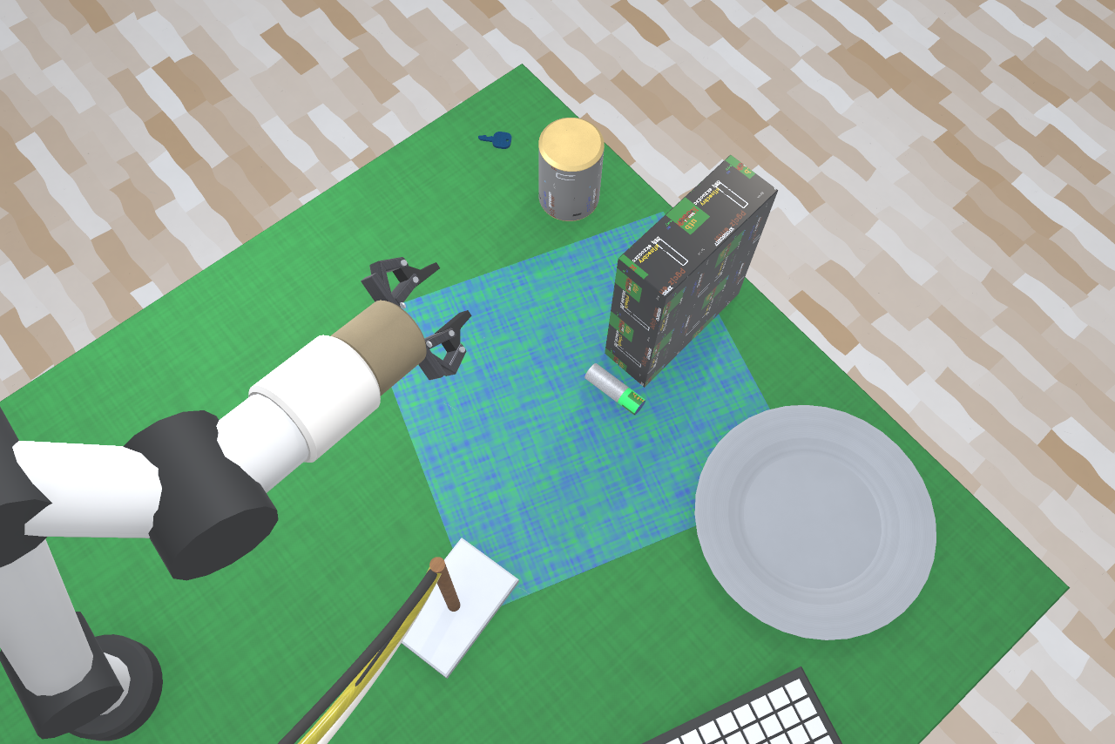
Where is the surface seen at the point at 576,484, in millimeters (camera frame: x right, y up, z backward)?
(20, -121, -1067)

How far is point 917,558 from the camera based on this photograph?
102.7 cm

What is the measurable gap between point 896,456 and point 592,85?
1509mm

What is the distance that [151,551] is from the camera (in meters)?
1.031

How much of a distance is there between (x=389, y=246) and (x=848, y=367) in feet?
3.909

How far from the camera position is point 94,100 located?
2.298 m

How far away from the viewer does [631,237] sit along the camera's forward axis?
119.4cm

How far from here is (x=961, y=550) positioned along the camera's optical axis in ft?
3.431

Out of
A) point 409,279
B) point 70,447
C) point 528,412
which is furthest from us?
point 528,412

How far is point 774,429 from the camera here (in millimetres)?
1083

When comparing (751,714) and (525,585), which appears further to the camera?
(525,585)

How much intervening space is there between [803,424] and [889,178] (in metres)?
1.352

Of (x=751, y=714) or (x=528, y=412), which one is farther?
(x=528, y=412)

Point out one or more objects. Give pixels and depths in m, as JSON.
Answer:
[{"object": "box", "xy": [686, 269], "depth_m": 0.932}, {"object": "plate", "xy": [815, 522], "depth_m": 1.050}]

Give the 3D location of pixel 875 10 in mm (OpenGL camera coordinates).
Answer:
(784, 891, -2450)

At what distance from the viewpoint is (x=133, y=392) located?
110.2 cm

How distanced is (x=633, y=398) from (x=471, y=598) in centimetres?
27.4

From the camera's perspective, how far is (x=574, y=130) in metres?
1.122
